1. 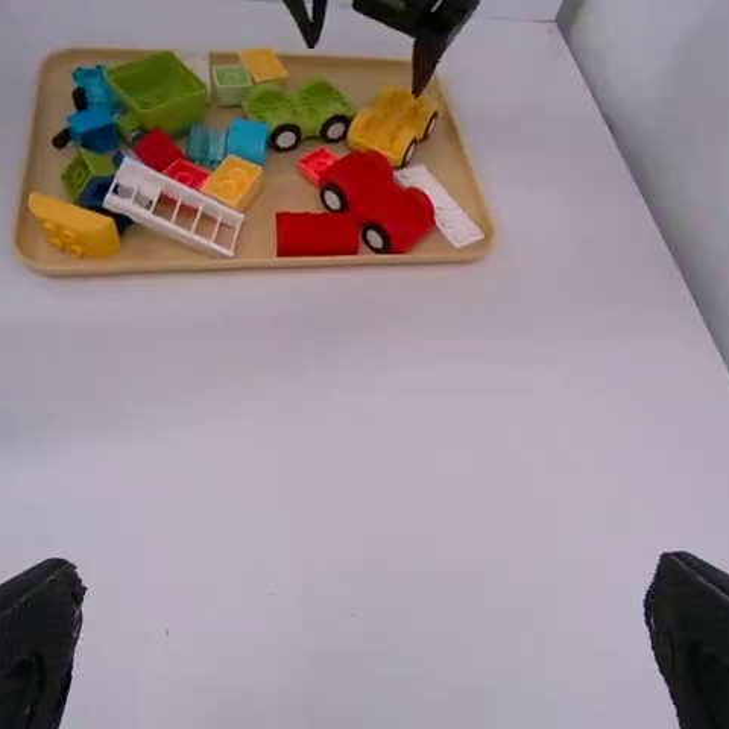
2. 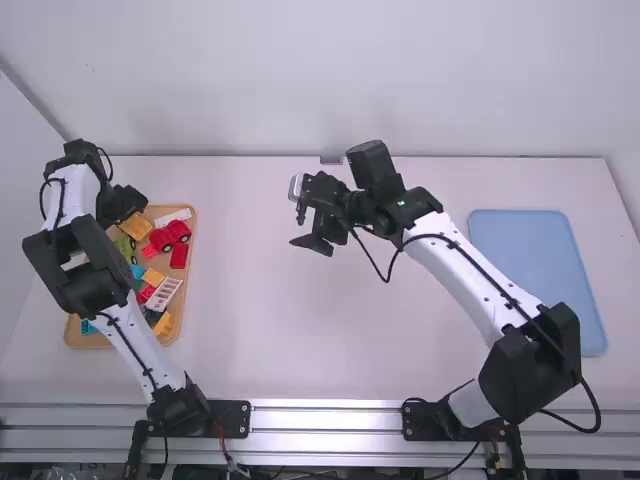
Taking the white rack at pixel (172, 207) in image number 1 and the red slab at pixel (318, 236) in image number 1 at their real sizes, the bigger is the white rack.
